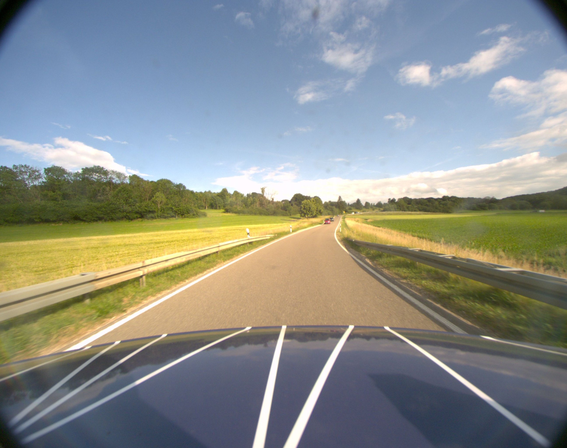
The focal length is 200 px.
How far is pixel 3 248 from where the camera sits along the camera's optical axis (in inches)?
1292

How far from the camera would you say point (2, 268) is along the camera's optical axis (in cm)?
1977

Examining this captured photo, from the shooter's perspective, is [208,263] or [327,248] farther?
[327,248]

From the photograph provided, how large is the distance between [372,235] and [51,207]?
112m

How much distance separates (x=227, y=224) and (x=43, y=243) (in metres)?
44.3

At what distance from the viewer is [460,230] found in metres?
42.5

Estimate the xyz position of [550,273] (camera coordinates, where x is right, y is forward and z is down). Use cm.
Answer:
(1552, 1163, 274)

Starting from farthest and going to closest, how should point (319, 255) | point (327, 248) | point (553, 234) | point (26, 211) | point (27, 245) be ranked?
point (26, 211)
point (27, 245)
point (553, 234)
point (327, 248)
point (319, 255)

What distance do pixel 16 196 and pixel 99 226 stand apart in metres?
35.6

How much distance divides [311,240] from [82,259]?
25532 mm

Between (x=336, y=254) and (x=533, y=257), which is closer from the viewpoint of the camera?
(x=336, y=254)

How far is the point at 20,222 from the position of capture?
76.5 m

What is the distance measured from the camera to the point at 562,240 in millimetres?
25576

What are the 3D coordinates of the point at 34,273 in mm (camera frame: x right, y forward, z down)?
(-21851, 17387, 4119)

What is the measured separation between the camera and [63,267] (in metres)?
19.3

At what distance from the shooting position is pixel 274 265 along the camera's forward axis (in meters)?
7.79

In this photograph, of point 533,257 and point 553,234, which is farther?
point 553,234

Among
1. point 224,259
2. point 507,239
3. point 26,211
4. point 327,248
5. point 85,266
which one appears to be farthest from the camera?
point 26,211

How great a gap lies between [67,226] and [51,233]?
586 inches

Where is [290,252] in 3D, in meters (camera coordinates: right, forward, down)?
(0.34, 11.13, 1.48)

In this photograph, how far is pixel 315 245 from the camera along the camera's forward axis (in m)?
14.0

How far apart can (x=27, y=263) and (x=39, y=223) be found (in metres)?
85.4

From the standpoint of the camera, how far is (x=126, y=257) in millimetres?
22854
